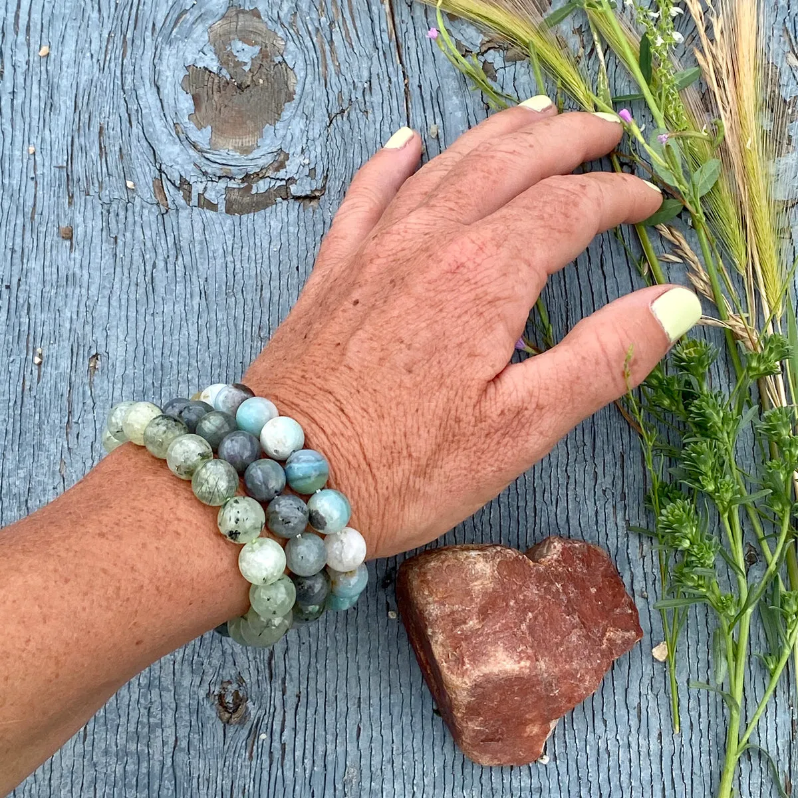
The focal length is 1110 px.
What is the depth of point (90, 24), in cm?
38.7
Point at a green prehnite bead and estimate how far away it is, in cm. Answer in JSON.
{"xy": [264, 629], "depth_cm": 28.5}
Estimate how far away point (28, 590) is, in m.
0.251
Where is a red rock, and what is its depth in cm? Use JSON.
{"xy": [514, 638], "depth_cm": 31.8}
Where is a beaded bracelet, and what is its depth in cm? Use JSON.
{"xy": [246, 515], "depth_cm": 27.0}
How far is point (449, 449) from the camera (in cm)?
30.0
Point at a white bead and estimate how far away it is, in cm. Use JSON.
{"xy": [262, 561], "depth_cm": 27.2}
